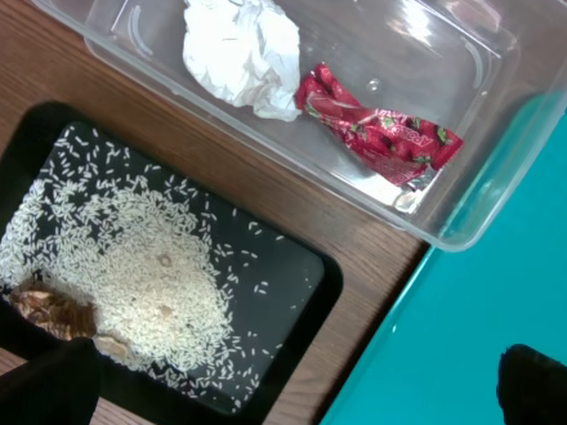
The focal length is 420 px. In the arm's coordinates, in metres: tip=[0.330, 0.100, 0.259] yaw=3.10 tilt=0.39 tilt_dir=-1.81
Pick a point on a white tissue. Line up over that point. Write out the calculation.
White tissue: at (241, 45)
Going straight down, the gripper lands at: (275, 230)
Gap right in the image ≈ -0.027 m
Gap up in the image ≈ 0.139 m
Image right, in the arm's axes = (cos(yaw), sin(yaw)) = (cos(3.10), sin(3.10)) = (-0.999, 0.042)
Image up, in the arm's axes = (-sin(yaw), cos(yaw)) = (-0.042, -0.999)
Move = gap right × image right + gap up × image up = -0.027 × (-0.999, 0.042) + 0.139 × (-0.042, -0.999) = (0.021, -0.140) m
Goal = tip + move = (0.330, 0.100) + (0.021, -0.140) = (0.351, -0.040) m
Length of the move = √(0.021² + (-0.140)²) = 0.142 m
Already lined up (within 0.02 m)? 0.142 ≥ 0.02, so no
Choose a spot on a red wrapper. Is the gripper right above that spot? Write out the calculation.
Red wrapper: at (401, 143)
Going straight down, the gripper lands at: (275, 230)
Gap right in the image ≈ 0.090 m
Gap up in the image ≈ 0.070 m
Image right, in the arm's axes = (cos(yaw), sin(yaw)) = (cos(3.10), sin(3.10)) = (-0.999, 0.042)
Image up, in the arm's axes = (-sin(yaw), cos(yaw)) = (-0.042, -0.999)
Move = gap right × image right + gap up × image up = 0.090 × (-0.999, 0.042) + 0.070 × (-0.042, -0.999) = (-0.093, -0.066) m
Goal = tip + move = (0.330, 0.100) + (-0.093, -0.066) = (0.237, 0.034) m
Length of the move = √((-0.093)² + (-0.066)²) = 0.114 m
Lined up (within 0.02 m)? 0.114 ≥ 0.02, so no
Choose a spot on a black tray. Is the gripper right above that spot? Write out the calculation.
Black tray: at (284, 314)
Going straight down, the gripper lands at: (275, 230)
Gap right in the image ≈ 0.008 m
Gap up in the image ≈ -0.075 m
Image right, in the arm's axes = (cos(yaw), sin(yaw)) = (cos(3.10), sin(3.10)) = (-0.999, 0.042)
Image up, in the arm's axes = (-sin(yaw), cos(yaw)) = (-0.042, -0.999)
Move = gap right × image right + gap up × image up = 0.008 × (-0.999, 0.042) + (-0.075) × (-0.042, -0.999) = (-0.005, 0.075) m
Goal = tip + move = (0.330, 0.100) + (-0.005, 0.075) = (0.325, 0.175) m
Length of the move = √((-0.005)² + 0.075²) = 0.075 m
Lined up (within 0.02 m)? 0.075 ≥ 0.02, so no
